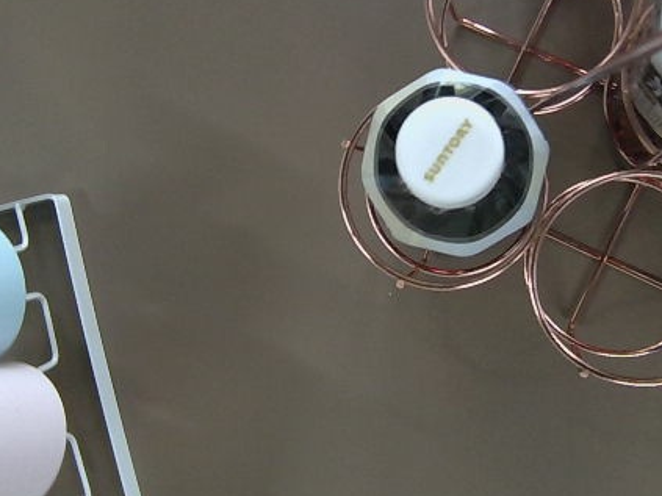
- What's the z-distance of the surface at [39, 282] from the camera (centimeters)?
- 44.1 cm
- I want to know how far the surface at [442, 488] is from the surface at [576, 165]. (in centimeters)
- 19.1 cm
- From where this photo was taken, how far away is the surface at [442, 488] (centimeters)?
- 40.4 cm
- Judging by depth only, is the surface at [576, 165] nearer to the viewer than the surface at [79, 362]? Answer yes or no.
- yes
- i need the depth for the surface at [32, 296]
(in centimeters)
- 43.8 cm
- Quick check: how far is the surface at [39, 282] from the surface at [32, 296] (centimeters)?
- 0.9 cm
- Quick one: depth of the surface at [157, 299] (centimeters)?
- 43.3 cm
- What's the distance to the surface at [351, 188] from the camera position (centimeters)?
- 40.5 cm
